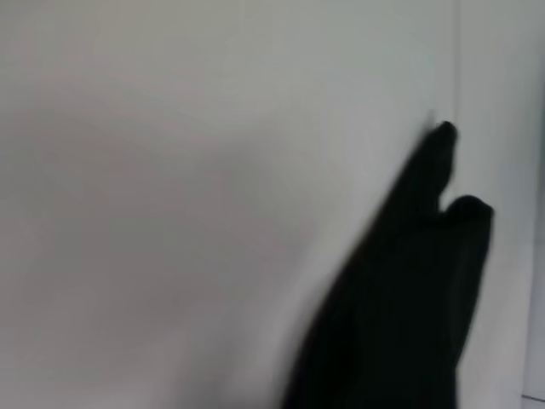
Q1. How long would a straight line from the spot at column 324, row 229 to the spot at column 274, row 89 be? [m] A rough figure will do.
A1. 0.06 metres

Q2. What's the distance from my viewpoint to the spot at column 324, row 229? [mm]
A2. 188 millimetres

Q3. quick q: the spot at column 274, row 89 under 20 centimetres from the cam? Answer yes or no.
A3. yes

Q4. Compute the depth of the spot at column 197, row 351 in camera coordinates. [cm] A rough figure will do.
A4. 13 centimetres

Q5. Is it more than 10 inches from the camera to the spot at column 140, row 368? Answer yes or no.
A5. no

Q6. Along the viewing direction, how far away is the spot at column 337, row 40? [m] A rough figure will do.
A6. 0.18 metres

